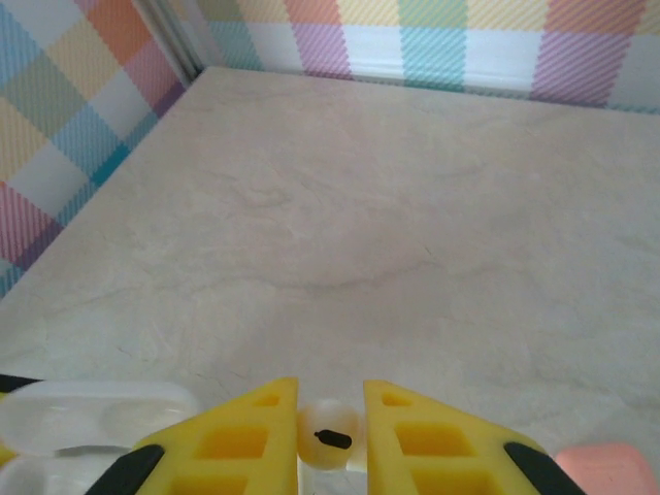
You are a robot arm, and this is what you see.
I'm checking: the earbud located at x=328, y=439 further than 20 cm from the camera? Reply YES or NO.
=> NO
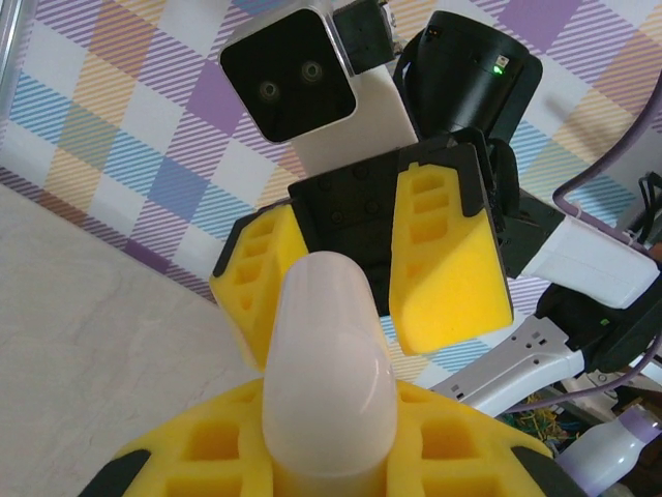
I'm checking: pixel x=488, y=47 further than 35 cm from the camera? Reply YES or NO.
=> NO
